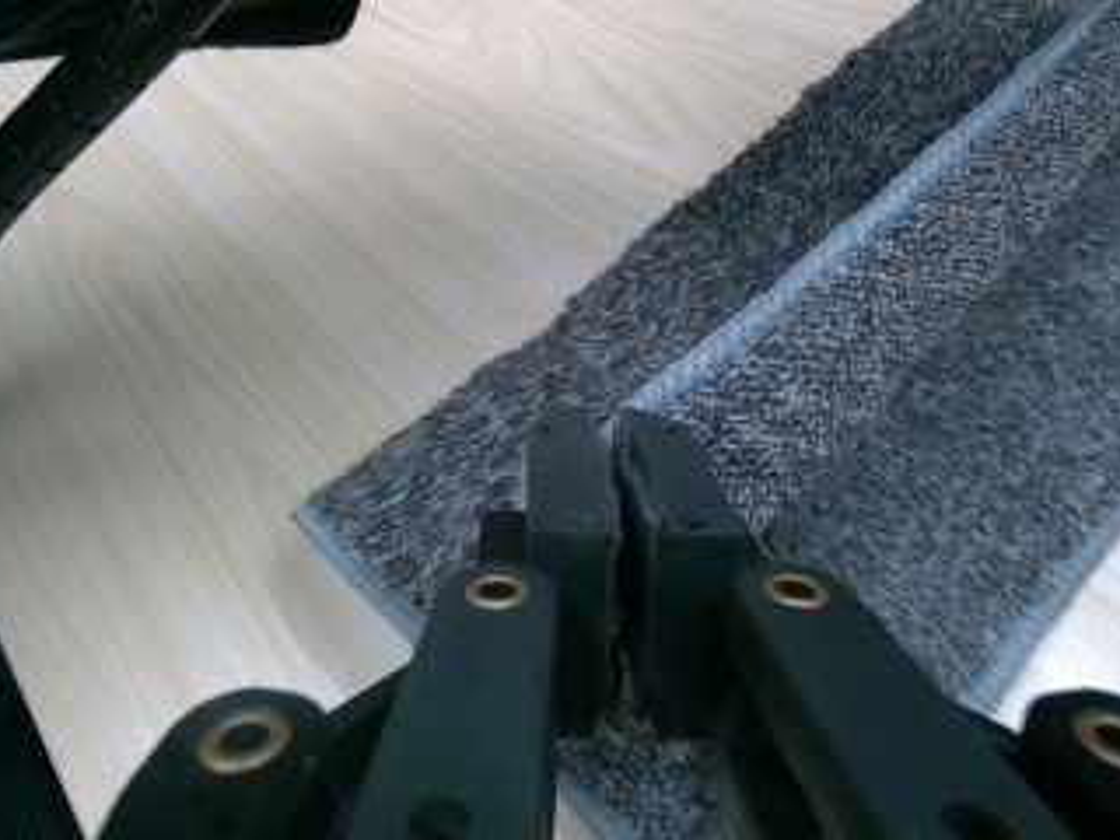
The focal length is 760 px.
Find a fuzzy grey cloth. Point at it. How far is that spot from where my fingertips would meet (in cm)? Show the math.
Where the fingertips would meet: pixel (594, 464), depth ≈ 11.2 cm
Fuzzy grey cloth: pixel (918, 313), depth ≈ 17.0 cm
Ahead = object depth − fingertip depth = 17.0 − 11.2 = 5.8 cm
Right of the fingertips ≈ 7.8 cm
Down from the fingertips ≈ -3.0 cm
Straight-line distance = √(ahead² + right² + down²) = √(5.8² + 7.8² + (-3.0)²) = 10.2 cm
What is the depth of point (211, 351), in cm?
22.3
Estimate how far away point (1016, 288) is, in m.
0.21
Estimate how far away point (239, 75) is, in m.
0.31
